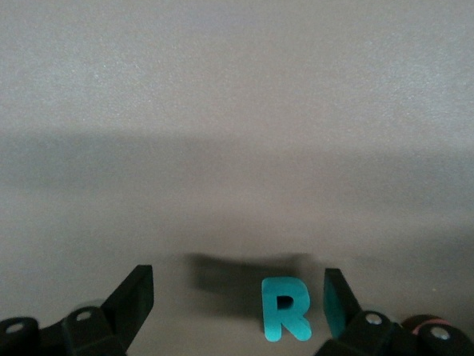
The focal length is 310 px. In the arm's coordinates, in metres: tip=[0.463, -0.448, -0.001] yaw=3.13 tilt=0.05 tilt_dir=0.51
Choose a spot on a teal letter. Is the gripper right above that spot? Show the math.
Teal letter: pixel (286, 300)
Spot straight below the gripper: (240, 278)
Offset right in the image ≈ 0.025 m
Offset up in the image ≈ -0.010 m
Image right, in the arm's axes = (cos(yaw), sin(yaw)) = (cos(3.13), sin(3.13)) = (-1.000, 0.012)
Image up, in the arm's axes = (-sin(yaw), cos(yaw)) = (-0.012, -1.000)
Move = offset right * image right + offset up * image up = 0.025 * (-1.000, 0.012) + (-0.010) * (-0.012, -1.000) = (-0.025, 0.010) m
Goal = tip + move = (0.463, -0.448) + (-0.025, 0.010) = (0.438, -0.438) m
Length of the move = sqrt((-0.025)^2 + 0.010^2) = 0.027 m
Lined up (within 0.02 m)? 0.027 >= 0.02, so no
